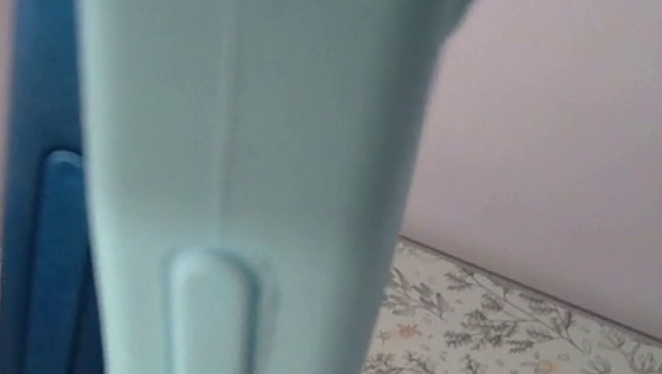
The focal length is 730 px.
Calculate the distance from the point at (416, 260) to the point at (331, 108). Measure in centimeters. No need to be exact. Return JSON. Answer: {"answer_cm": 54}
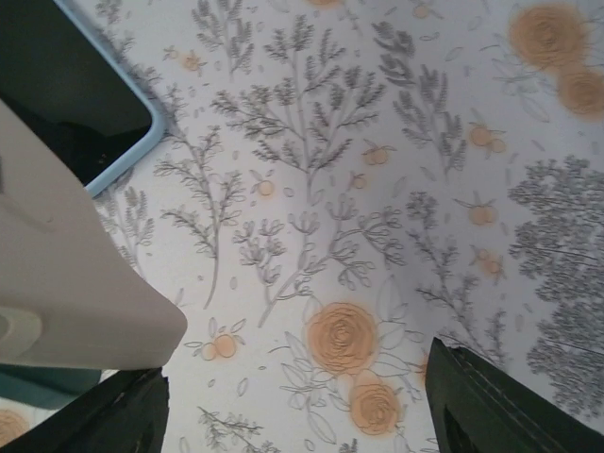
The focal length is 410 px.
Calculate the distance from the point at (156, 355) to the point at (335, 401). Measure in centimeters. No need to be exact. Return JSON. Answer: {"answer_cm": 16}
